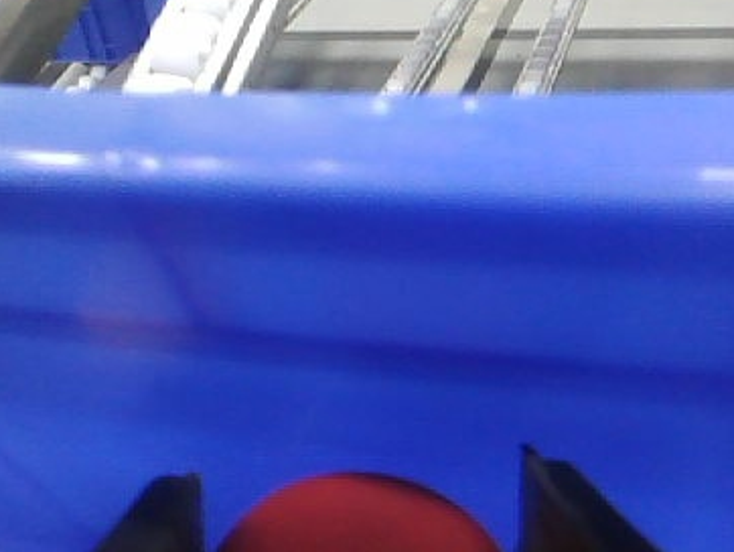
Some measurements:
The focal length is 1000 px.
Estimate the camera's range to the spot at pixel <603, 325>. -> Approximately 11.3 cm
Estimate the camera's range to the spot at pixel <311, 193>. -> Approximately 10.7 cm
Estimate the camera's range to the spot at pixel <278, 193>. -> Approximately 10.8 cm
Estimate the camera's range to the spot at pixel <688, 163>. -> Approximately 9.7 cm
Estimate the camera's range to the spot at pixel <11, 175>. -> Approximately 11.8 cm
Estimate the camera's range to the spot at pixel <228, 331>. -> Approximately 13.5 cm
